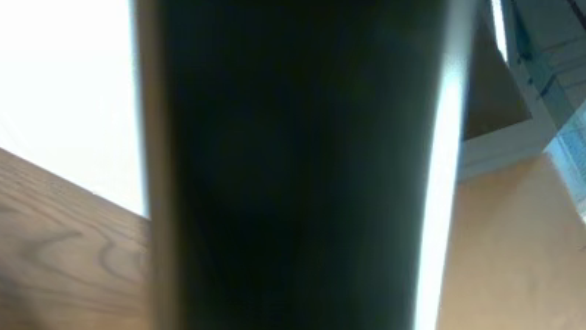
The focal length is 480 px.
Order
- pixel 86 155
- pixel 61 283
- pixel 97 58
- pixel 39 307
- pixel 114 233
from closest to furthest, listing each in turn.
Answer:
1. pixel 97 58
2. pixel 39 307
3. pixel 61 283
4. pixel 86 155
5. pixel 114 233

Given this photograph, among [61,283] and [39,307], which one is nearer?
[39,307]

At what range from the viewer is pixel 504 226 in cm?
104.5

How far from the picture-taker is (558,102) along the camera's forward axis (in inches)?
139.11

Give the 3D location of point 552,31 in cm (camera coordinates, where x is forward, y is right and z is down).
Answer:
(354.6, 190.6, -97.8)

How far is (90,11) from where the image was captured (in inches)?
14.17

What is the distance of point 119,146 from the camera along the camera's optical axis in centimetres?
56.4

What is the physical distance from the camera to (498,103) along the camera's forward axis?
121.4 cm

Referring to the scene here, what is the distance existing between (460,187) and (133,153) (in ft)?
2.532

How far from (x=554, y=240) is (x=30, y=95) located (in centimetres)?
100.8

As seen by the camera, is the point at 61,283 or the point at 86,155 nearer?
the point at 61,283

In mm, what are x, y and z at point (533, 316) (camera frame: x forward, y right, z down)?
(972, 492, 309)

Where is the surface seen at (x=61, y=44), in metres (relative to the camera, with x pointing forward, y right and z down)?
(0.384, -0.187, -0.097)

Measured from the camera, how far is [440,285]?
1030 mm

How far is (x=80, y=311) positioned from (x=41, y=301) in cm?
6.4

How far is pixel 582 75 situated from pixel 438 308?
9.940ft

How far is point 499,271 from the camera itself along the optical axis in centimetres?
101.4

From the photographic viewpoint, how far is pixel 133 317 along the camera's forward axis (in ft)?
2.117

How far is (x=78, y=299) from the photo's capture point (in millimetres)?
536

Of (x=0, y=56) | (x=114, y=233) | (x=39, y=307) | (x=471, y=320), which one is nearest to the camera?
(x=0, y=56)

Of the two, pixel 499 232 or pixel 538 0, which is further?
pixel 538 0

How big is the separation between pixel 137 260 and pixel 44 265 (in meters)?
0.226

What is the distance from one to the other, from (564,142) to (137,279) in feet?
12.003
